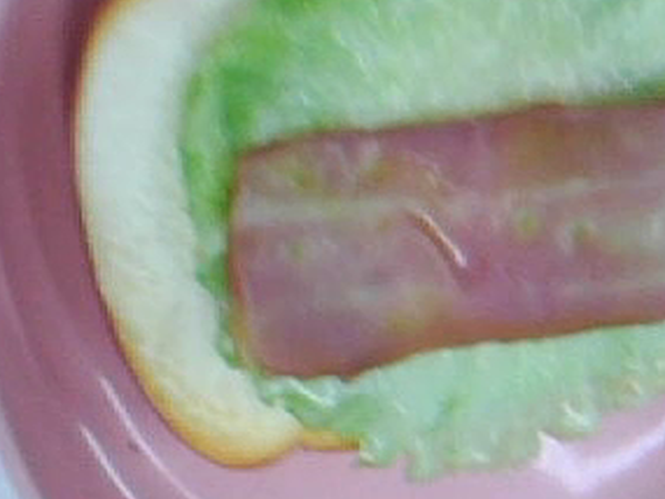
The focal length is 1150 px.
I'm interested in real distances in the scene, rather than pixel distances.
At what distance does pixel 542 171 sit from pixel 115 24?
86 mm

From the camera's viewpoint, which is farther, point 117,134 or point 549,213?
point 549,213

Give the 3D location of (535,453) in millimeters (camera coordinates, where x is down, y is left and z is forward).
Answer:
(40, -40, 242)

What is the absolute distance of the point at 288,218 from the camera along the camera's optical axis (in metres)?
0.209

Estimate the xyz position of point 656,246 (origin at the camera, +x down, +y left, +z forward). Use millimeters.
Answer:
(-1, -63, 233)

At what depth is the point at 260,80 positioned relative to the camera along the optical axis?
20.5cm

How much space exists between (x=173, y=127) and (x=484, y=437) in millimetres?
88

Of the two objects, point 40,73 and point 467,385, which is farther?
point 467,385

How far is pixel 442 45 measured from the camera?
0.215 m

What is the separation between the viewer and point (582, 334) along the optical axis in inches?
9.35

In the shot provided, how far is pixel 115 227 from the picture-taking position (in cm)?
20.6

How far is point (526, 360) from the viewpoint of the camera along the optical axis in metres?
0.235

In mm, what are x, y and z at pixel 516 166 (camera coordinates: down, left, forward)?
(-16, -35, 222)

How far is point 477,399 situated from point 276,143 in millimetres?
66

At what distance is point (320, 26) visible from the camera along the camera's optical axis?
0.206 metres

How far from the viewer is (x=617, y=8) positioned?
223 mm

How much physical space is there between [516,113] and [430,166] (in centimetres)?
2.0

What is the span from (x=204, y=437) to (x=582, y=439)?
92 mm

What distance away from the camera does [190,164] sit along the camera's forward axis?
20.5cm

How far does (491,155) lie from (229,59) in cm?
5.4
